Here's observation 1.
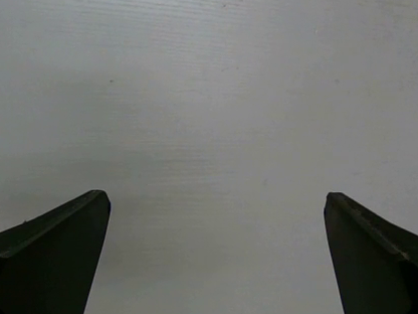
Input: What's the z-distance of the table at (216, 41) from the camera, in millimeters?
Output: 345 mm
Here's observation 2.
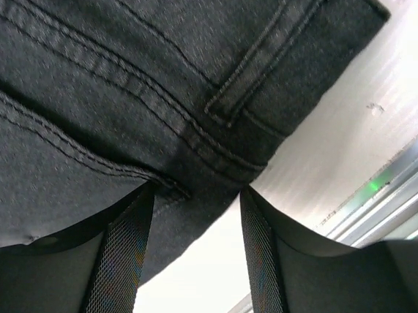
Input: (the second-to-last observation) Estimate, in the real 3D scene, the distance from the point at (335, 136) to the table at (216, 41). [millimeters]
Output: 154 mm
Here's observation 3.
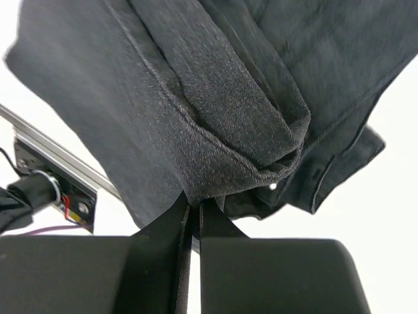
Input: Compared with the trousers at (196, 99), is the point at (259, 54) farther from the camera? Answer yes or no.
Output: Yes
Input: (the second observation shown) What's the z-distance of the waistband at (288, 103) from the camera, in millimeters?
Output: 112 mm
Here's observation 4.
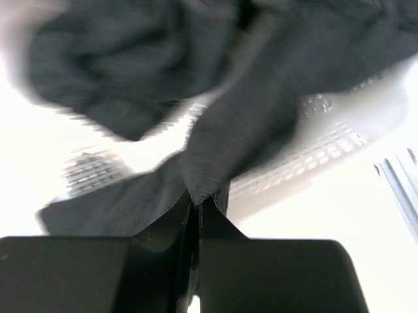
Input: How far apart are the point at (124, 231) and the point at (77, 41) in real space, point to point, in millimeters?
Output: 212 mm
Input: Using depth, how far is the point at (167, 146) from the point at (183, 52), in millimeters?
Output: 129 mm
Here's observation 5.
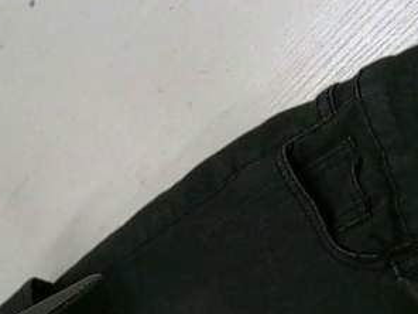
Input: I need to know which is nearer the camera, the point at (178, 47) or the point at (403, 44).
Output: The point at (403, 44)
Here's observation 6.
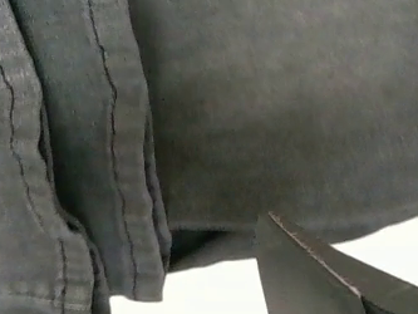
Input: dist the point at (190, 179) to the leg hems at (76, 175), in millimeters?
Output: 50 mm
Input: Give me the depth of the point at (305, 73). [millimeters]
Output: 202 mm
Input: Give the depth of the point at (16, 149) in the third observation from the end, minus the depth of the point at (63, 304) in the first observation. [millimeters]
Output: 333 mm
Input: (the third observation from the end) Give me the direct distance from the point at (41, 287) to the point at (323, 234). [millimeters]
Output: 340 mm
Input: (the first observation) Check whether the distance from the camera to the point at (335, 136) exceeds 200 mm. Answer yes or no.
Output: Yes
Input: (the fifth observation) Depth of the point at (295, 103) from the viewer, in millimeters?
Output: 359 mm
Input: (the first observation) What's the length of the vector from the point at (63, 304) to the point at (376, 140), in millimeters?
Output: 370 mm
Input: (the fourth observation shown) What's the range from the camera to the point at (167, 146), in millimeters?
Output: 350 mm
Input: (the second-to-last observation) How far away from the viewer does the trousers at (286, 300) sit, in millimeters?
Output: 348 mm
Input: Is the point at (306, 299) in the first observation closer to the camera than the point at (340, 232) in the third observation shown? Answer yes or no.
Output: No
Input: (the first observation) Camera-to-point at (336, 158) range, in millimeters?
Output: 402 mm
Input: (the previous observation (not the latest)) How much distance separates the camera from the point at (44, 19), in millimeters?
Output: 488 mm
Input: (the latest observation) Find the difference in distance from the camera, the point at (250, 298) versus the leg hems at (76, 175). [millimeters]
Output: 86 mm
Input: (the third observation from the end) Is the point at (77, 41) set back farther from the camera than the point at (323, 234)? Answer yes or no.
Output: No
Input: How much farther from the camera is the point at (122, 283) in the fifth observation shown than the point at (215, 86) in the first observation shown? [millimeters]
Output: 102 mm
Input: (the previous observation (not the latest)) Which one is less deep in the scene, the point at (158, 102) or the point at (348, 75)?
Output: The point at (348, 75)
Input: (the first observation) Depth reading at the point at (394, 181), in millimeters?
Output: 427 mm
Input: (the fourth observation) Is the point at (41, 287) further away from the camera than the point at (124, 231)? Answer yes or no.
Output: No
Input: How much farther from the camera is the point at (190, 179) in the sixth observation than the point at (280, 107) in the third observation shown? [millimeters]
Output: 50 mm
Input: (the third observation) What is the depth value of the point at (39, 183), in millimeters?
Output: 417 mm
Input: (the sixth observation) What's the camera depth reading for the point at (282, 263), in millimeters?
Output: 125 mm
